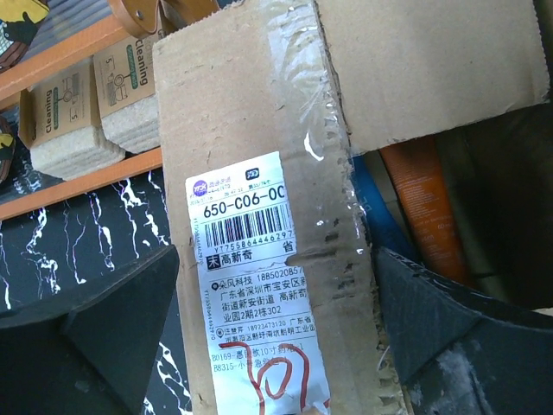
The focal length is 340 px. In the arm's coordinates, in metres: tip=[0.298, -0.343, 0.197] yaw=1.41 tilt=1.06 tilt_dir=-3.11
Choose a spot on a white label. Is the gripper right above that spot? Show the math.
White label: at (268, 371)
Going straight down, the gripper lands at: (273, 254)
Gap right in the image ≈ 0.000 m
Gap up in the image ≈ -0.048 m
Image right, in the arm's axes = (cos(yaw), sin(yaw)) = (cos(1.41), sin(1.41)) = (0.160, 0.987)
Image up, in the arm's axes = (-sin(yaw), cos(yaw)) = (-0.987, 0.160)
Move = gap right × image right + gap up × image up = 0.000 × (0.160, 0.987) + (-0.048) × (-0.987, 0.160) = (0.047, -0.008) m
New position = tip + move = (0.298, -0.343) + (0.047, -0.008) = (0.345, -0.351) m
Distance to move = √(0.047² + (-0.008)²) = 0.048 m
Lined up (within 0.02 m)? 0.048 ≥ 0.02, so no
